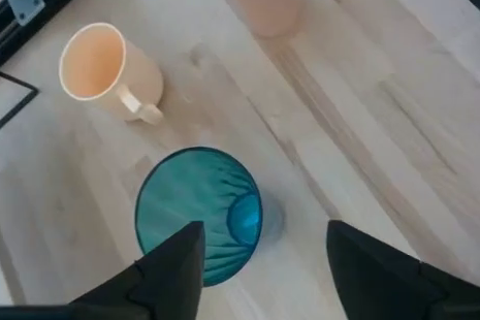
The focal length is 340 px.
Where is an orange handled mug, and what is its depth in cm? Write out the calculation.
Position in the image: (127, 95)
Edges: (103, 108), (129, 43)
Apparent size = sqrt((129 - 103)^2 + (108 - 43)^2) = 70 px
Real size ≈ 7.3 cm
Distance = focal length * real size / apparent size = 340 * 7.3 / 70 = 35.5 cm
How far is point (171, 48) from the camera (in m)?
0.428
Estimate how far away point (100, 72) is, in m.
0.392
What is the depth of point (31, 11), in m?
0.488
